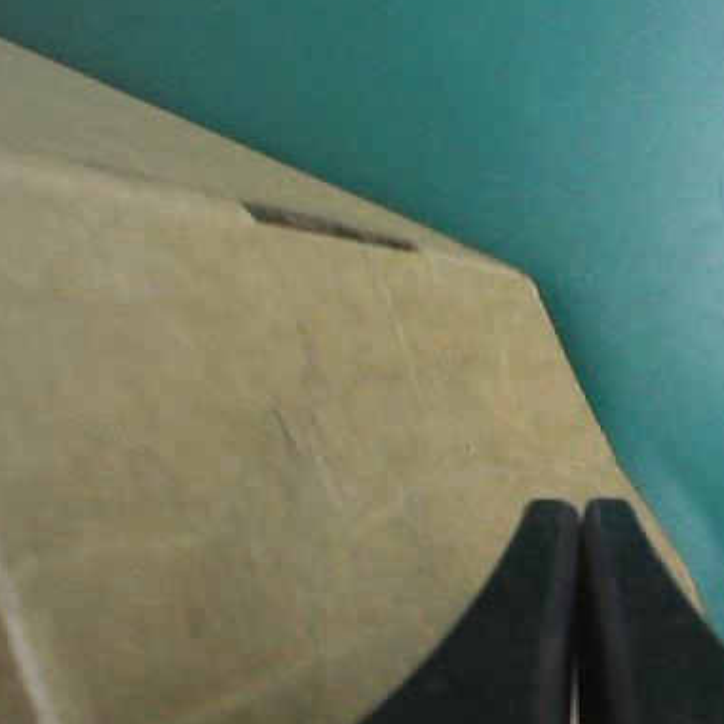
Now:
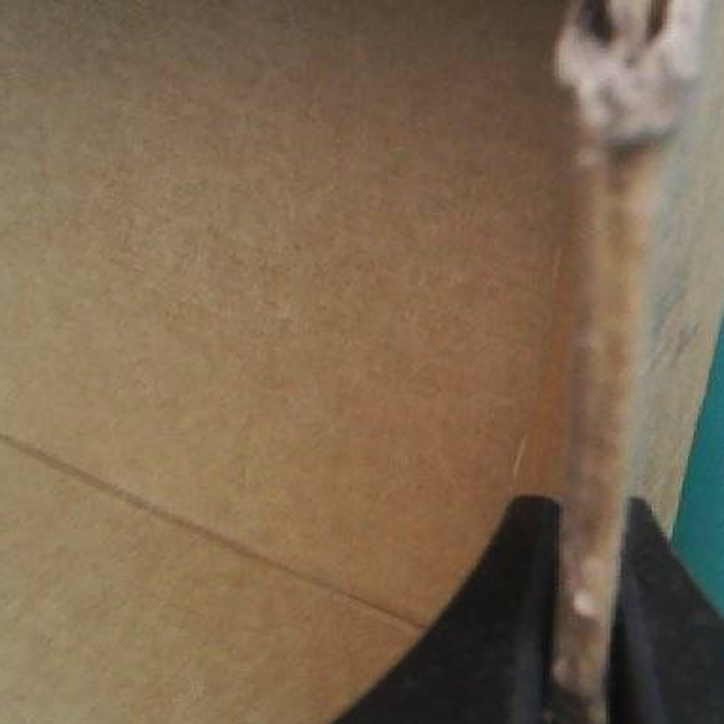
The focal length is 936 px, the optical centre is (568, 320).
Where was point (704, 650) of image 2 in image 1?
on the gripper
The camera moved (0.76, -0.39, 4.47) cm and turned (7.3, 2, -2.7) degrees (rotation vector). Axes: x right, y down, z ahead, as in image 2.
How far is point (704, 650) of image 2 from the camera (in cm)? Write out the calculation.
Same point in image 1: it moves with the camera, so can't triangulate
Estimated depth ≈ 8.4 cm
